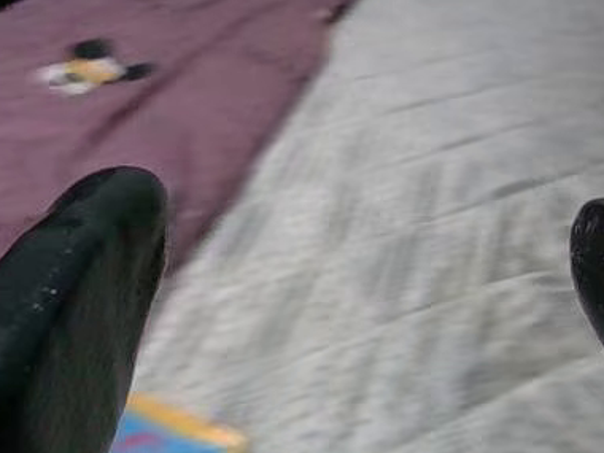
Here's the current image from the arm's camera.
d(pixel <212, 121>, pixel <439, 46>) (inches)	16
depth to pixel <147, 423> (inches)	17
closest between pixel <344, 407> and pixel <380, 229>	pixel <344, 407>
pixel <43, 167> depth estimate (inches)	24
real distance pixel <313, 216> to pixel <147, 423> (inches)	10
